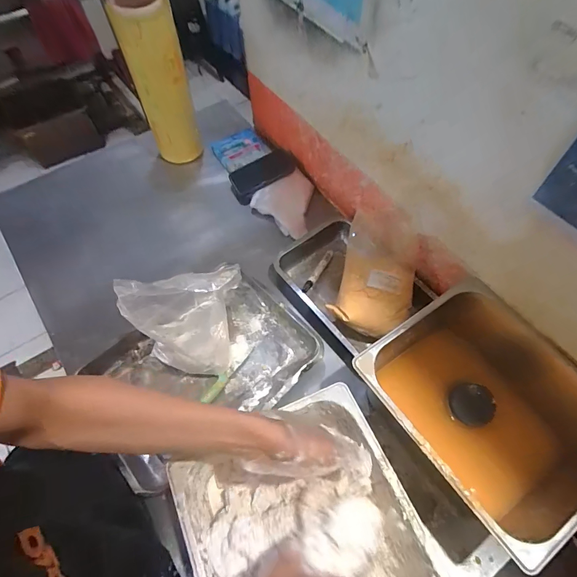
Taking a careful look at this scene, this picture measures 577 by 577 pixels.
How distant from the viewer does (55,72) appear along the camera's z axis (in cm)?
230.7

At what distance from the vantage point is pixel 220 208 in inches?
33.23

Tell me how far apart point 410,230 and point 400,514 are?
1.511 feet

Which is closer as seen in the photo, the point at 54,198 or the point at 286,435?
the point at 286,435

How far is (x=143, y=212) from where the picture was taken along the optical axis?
2.861ft

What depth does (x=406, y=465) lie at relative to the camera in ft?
1.850

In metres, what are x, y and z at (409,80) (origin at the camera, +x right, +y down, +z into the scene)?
(0.168, -0.283, 0.521)

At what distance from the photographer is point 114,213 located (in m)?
0.889

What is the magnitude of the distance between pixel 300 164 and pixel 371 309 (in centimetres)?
39.8

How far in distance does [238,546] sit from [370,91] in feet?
2.166

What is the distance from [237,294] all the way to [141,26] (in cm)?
48.5

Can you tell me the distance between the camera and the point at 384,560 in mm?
461

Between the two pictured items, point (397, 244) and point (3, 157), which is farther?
point (3, 157)

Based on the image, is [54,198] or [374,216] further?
[54,198]

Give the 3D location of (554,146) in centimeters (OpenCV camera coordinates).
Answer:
(29.7, -15.6, 41.1)

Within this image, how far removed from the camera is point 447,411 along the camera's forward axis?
59.0 cm

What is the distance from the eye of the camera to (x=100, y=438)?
1.135 ft

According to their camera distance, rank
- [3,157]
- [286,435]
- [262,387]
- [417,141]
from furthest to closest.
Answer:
[3,157] > [262,387] > [417,141] > [286,435]

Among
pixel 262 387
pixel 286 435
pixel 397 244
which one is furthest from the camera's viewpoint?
pixel 397 244

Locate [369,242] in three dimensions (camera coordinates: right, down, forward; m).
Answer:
(0.162, -0.088, 0.720)

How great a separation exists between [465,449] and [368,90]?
0.603 metres

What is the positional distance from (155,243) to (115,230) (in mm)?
119

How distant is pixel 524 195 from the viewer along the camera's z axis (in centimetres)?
46.0
